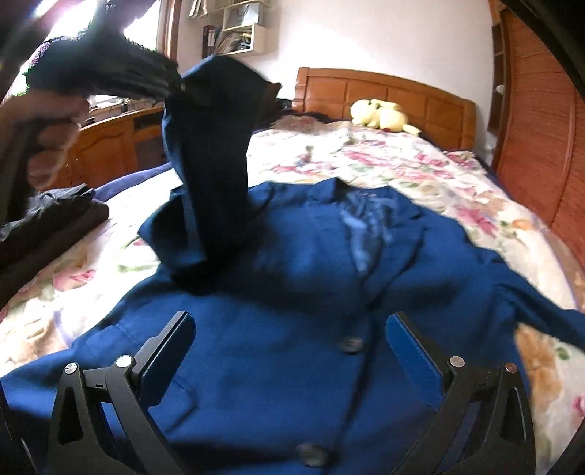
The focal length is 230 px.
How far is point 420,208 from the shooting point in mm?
389

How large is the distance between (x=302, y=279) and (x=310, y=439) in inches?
6.93

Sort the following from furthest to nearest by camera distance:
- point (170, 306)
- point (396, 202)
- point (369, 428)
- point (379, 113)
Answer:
point (379, 113) > point (396, 202) > point (170, 306) > point (369, 428)

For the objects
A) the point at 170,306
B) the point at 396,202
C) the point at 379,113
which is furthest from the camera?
the point at 379,113

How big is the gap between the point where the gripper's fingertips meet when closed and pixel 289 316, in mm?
105

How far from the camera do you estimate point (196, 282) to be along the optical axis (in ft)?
0.853

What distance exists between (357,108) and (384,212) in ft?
4.163

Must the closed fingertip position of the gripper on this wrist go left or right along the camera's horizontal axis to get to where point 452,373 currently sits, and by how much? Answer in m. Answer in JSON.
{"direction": "right", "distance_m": 0.055}

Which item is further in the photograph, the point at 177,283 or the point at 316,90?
the point at 316,90

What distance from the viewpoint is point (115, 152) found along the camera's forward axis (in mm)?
831

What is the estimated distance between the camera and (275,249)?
303 millimetres

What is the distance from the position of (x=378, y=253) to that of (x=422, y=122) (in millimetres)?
1586

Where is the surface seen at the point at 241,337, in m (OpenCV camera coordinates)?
(-0.053, 0.092, 0.212)

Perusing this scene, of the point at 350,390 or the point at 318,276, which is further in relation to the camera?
the point at 318,276

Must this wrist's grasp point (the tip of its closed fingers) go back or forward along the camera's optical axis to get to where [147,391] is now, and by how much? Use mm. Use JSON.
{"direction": "back", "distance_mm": 74}

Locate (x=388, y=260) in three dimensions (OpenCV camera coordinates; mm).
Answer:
(127, 18, 285)

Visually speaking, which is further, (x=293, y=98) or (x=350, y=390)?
(x=293, y=98)

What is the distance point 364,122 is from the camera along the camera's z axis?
4.143ft

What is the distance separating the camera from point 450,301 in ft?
0.755

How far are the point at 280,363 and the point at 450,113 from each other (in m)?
1.898

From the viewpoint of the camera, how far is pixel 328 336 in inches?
8.25

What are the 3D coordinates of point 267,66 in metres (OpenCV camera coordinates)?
(-0.231, -1.605, 1.509)

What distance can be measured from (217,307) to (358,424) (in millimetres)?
190

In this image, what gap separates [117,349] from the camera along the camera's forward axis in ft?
0.572

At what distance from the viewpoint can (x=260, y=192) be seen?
41.9 cm

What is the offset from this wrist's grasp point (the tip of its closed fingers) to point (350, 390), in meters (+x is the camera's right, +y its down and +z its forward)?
(0.049, 0.091, 0.038)
